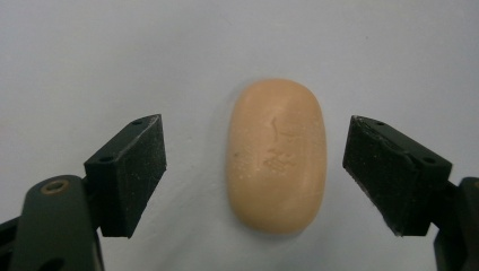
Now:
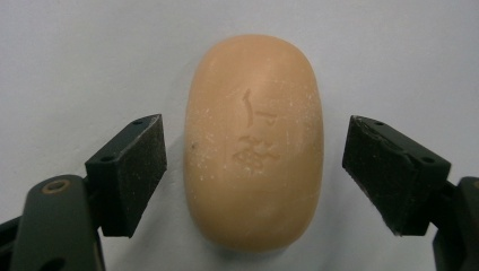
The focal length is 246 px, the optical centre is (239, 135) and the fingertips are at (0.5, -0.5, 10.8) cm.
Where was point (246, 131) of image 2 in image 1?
[273, 146]
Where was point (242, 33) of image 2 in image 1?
[267, 76]
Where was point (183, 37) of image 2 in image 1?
[223, 77]
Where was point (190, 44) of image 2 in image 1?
[228, 82]
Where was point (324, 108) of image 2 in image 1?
[327, 132]
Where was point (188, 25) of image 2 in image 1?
[227, 68]
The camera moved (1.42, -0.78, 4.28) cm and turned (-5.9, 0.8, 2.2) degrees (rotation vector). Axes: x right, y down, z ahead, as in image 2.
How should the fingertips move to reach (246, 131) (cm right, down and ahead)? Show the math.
Same point in image 1: (273, 146)
Lens distortion: small
Corrected for the turn = (273, 146) rotated by (5.9, -0.8, -2.2) degrees = (269, 119)
Shift in x = 269 − 246 = 23 px
Pixels from centre = 269 − 239 = 30 px
Depth = (focal length × move right − pixels from centre × move ahead) / shift = (246 × 1.42 − 30 × 4.28) / 23 = (349.32 − 128.4) / 23 = 220.92 / 23 = 9.6 cm
Right of the camera = (x − centre x) × depth / focal length = (246 − 239) × 9.6 / 246 = 0.3 cm
Down from the camera = (y − centre y) × depth / focal length = (131 − 135) × 9.6 / 246 = -0.2 cm
Offset = (right, down, depth) − fingertips = (0.3, -0.2, 9.6) − (0.5, -0.5, 10.8) = (-0.2, 0.3, -1.2) cm
Between the fingers? yes
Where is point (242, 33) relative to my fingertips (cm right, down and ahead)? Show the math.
Same point in image 1: (267, 76)
Lens distortion: small
Corrected for the turn = (267, 76) rotated by (5.9, -0.8, -2.2) degrees = (261, 48)
Shift in x = 261 − 242 = 19 px
Pixels from centre = 261 − 239 = 22 px
Depth = (focal length × move right − pixels from centre × move ahead) / shift = (246 × 1.42 − 22 × 4.28) / 19 = (349.32 − 94.16) / 19 = 255.16 / 19 = 13.4 cm
Right of the camera = (x − centre x) × depth / focal length = (242 − 239) × 13.4 / 246 = 0.2 cm
Down from the camera = (y − centre y) × depth / focal length = (33 − 135) × 13.4 / 246 = -5.6 cm
Offset = (right, down, depth) − fingertips = (0.2, -5.6, 13.4) − (0.5, -0.5, 10.8) = (-0.3, -5.1, 2.6) cm
Between the fingers? no
